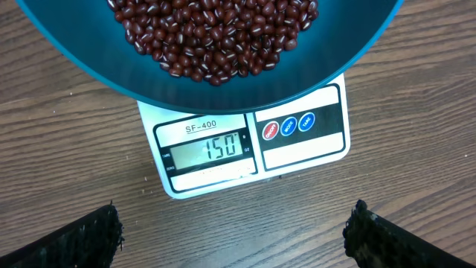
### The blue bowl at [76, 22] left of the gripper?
yep

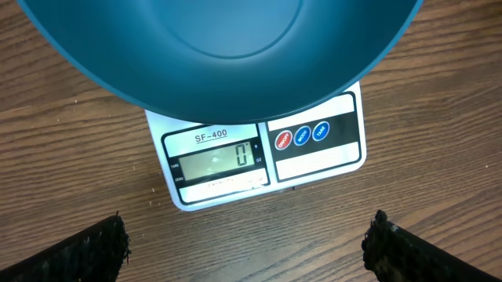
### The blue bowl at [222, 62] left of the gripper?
yep

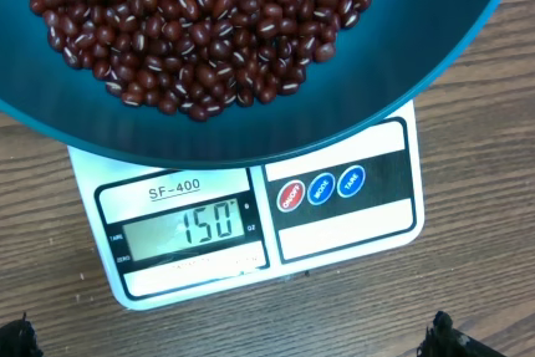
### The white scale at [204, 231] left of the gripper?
yep

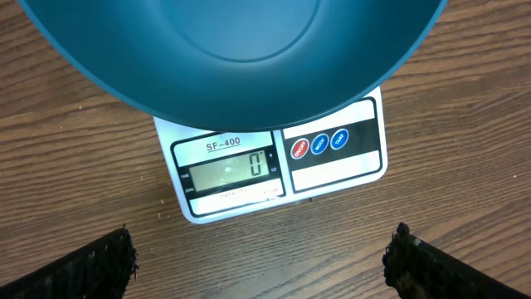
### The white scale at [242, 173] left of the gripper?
yep

